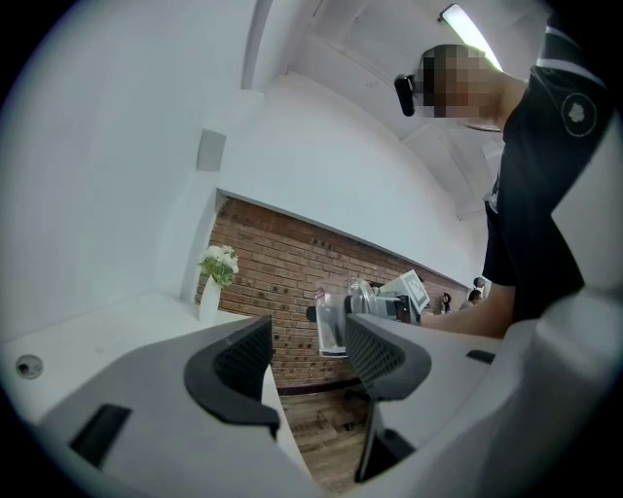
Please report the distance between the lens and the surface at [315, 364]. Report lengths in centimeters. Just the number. 101.6
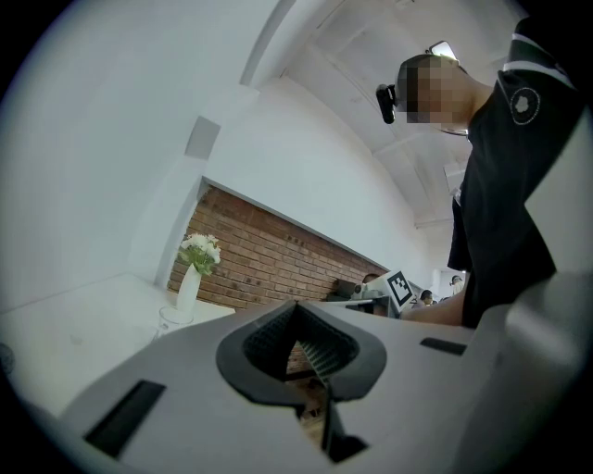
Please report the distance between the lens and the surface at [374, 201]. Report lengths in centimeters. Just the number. 167.8
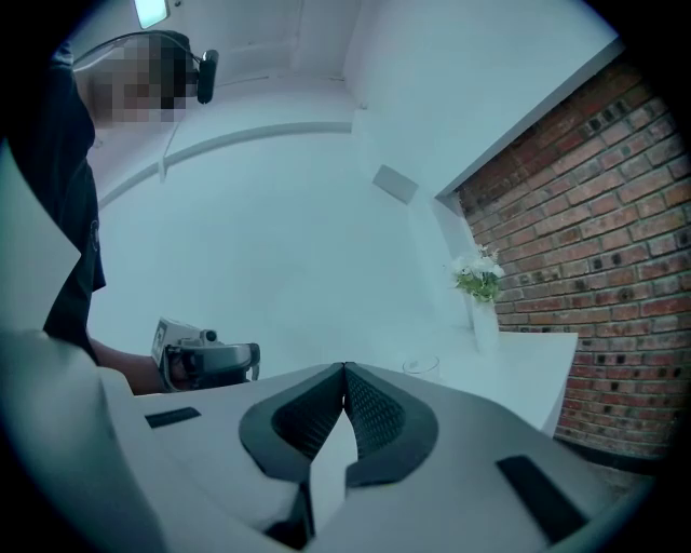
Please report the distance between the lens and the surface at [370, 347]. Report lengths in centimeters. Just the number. 64.6
